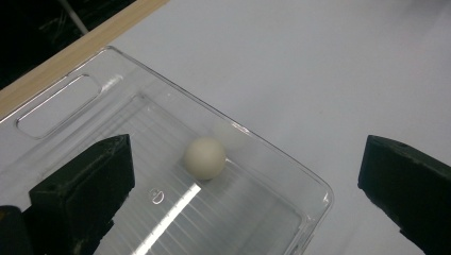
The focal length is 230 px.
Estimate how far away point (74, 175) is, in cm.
5.8
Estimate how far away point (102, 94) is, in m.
0.318
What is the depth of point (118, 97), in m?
0.312
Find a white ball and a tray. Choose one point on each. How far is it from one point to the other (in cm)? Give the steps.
White ball: at (205, 152), depth ~ 21.5 cm
Tray: at (252, 211), depth ~ 21.8 cm
Difference across the image ~ 7.2 cm
Depth difference = 21.8 - 21.5 = 0.3 cm
Straight-line distance = sqrt(difference across the image**2 + depth difference**2) = sqrt(7.2**2 + 0.3**2) = 7.2 cm
